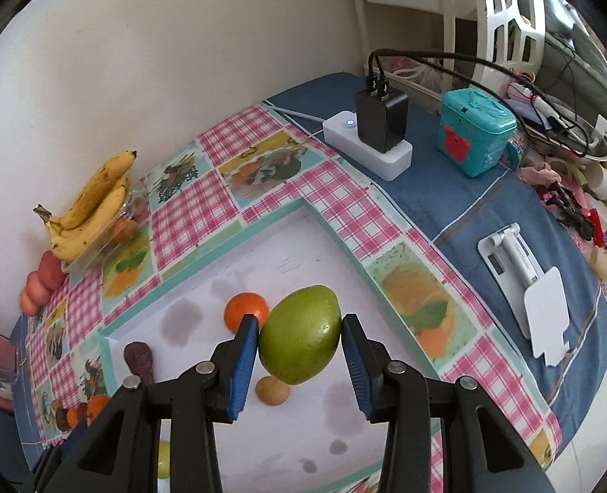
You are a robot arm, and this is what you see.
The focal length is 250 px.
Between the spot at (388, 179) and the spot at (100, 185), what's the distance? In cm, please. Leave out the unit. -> 39.2
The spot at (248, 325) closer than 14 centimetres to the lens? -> yep
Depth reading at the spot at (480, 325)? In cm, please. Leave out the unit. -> 17.2
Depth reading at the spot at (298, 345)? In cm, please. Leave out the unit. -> 10.0
